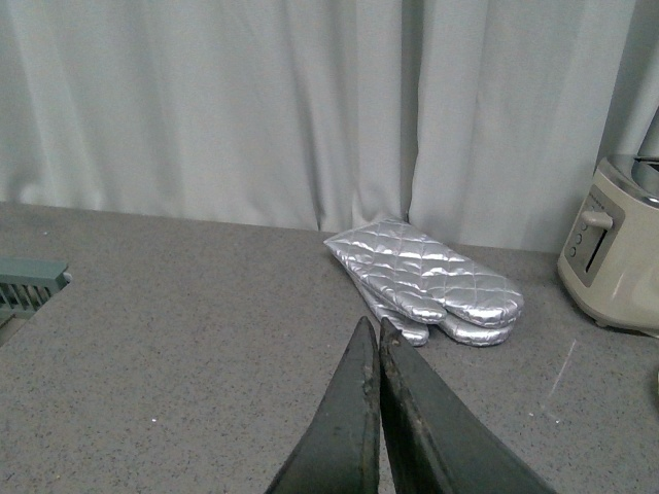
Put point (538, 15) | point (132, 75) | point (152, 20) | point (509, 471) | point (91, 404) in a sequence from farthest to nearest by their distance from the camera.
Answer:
1. point (132, 75)
2. point (152, 20)
3. point (538, 15)
4. point (91, 404)
5. point (509, 471)

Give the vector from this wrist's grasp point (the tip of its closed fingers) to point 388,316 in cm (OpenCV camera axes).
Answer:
(6.4, 6.0, 41.1)

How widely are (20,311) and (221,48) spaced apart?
491 mm

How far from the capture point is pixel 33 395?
41.8 centimetres

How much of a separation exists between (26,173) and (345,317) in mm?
656

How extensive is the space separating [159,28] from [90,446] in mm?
538

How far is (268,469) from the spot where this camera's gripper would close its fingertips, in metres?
0.318

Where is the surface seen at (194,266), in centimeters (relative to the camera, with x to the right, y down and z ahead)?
(-20.4, 2.0, 62.1)

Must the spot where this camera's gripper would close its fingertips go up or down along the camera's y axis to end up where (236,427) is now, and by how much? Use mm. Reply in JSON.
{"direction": "down", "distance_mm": 150}

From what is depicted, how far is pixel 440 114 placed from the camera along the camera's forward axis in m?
0.571

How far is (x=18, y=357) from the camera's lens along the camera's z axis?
0.461 metres

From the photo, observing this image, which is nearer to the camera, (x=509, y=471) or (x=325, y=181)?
(x=509, y=471)

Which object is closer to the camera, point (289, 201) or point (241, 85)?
point (241, 85)

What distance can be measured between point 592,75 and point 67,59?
73.8 centimetres

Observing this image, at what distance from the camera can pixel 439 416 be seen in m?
0.067

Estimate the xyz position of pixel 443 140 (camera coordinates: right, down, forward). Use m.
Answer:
(0.164, -0.162, 0.590)

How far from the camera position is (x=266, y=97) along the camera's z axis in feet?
1.988

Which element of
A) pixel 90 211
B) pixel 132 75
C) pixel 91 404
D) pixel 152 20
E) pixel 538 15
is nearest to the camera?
pixel 91 404

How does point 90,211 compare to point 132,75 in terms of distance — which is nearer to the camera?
point 132,75

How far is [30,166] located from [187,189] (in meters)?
0.301

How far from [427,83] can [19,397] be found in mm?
604

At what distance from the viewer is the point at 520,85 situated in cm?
55.2

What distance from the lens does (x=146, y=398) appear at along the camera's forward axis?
0.419 m

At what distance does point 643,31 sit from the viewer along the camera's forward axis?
51.4cm

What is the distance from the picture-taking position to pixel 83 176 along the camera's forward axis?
0.726 meters

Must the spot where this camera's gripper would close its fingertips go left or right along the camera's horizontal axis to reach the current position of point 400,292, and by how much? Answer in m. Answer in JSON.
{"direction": "right", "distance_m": 0.077}

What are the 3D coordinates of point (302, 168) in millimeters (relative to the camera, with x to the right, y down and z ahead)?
(-43, -136, 661)
